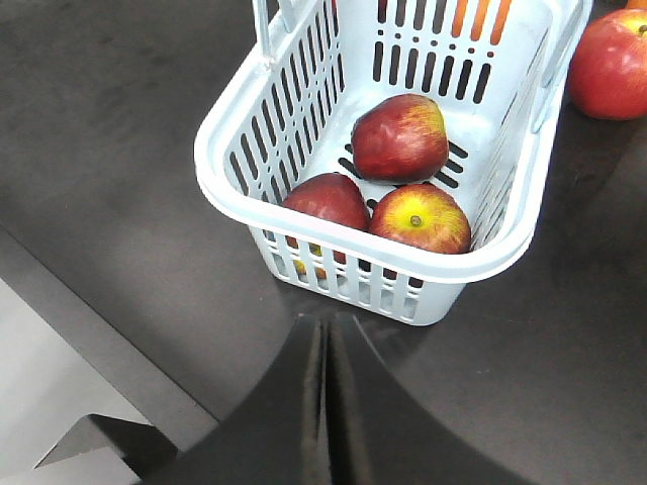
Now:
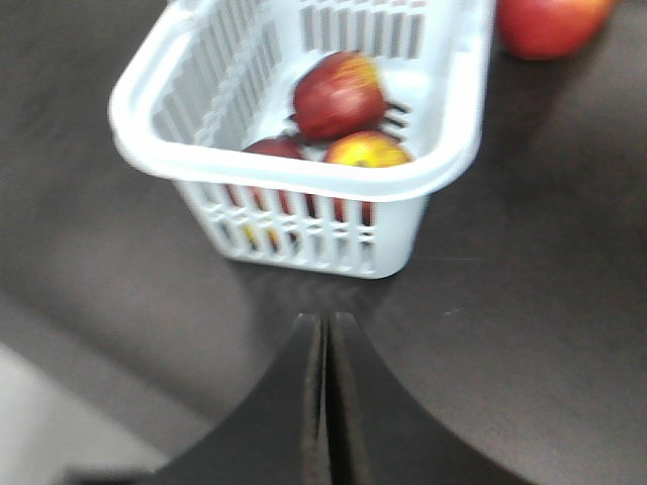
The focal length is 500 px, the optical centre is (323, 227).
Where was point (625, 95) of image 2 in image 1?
out of view
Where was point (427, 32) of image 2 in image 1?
[493, 80]
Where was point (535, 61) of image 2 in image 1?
[603, 120]
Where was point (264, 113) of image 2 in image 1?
[324, 140]
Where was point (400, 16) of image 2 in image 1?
[470, 63]
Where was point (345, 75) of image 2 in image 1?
[409, 121]
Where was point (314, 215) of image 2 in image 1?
[364, 269]
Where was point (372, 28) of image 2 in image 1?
[440, 70]
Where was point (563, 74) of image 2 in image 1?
[630, 137]
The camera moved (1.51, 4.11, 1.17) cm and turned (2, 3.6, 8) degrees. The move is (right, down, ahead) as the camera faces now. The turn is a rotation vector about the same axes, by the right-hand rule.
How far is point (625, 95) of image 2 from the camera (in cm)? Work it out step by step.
Same point in image 1: out of view, so can't triangulate
Depth ≈ 45.2 cm
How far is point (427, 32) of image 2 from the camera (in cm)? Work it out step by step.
Same point in image 1: (493, 80)
Lens distortion: small
With the camera's turn undone = (493, 80) rotated by (-2, -3.6, -8) degrees = (437, 82)
Disparity in y = 82 - 32 = 50 px
Pixels from centre = 82 - 227 = -145 px
Depth = (focal length · move down - pixels from centre · move ahead) / disparity = (500 · 4.11 - (-145) · 1.17) / 50 = (2055 - (-169.65)) / 50 = 2224.65 / 50 = 44.5 cm
